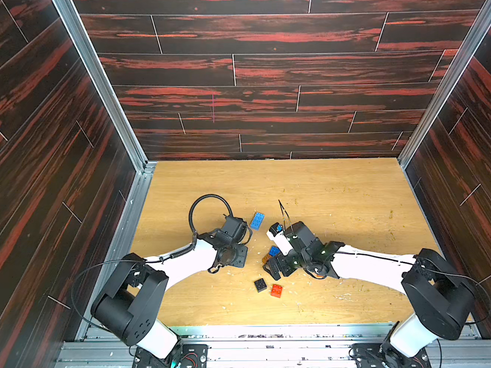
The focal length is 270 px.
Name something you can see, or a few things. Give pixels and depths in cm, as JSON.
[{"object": "black lego brick", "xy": [259, 284], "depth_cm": 87.1}, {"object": "aluminium front rail frame", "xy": [242, 356], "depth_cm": 76.9}, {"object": "red orange lego brick", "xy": [276, 291], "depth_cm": 85.7}]
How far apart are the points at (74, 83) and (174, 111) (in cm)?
31.9
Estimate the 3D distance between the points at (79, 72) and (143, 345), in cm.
81.6
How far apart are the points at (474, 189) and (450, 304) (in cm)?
54.8
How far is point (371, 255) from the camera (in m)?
0.57
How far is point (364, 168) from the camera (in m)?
1.21
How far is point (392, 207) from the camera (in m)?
1.08
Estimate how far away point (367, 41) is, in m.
0.84
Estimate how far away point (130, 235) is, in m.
1.03
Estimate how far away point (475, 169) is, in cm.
83.7
